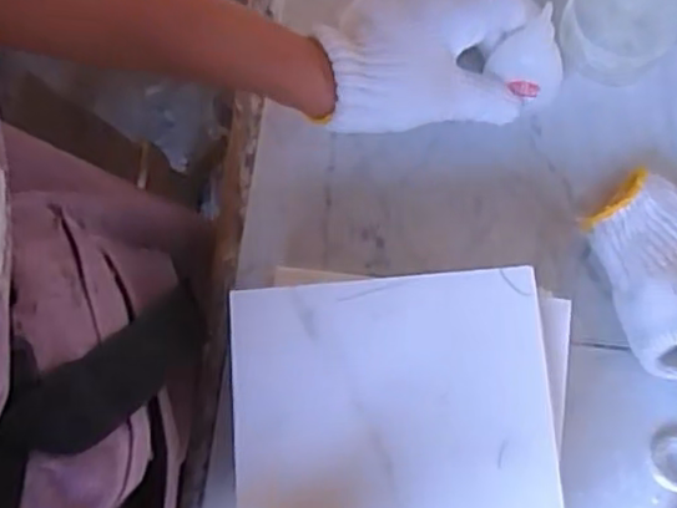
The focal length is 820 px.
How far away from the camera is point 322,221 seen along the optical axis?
0.490 metres

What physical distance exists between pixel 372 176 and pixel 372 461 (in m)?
0.174

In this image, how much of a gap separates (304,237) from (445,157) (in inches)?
3.81

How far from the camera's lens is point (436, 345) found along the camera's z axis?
0.399m

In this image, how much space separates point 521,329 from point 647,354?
3.70 inches

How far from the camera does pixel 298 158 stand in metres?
0.497

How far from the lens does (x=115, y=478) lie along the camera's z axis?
0.350 meters

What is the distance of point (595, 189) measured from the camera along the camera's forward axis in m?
0.481

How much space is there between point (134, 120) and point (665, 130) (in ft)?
3.414

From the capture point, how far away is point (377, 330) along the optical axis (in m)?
0.404

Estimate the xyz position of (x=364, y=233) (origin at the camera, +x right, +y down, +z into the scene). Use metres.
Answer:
(0.017, -0.013, 0.487)

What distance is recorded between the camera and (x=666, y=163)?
477 millimetres

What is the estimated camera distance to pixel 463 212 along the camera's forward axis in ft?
1.583

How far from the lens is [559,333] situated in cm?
40.5

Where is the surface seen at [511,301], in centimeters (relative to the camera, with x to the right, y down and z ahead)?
(8.6, 2.3, 39.9)

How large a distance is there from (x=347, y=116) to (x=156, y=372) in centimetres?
15.9

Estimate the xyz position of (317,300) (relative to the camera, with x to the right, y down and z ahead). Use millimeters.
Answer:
(-9, 23, 408)
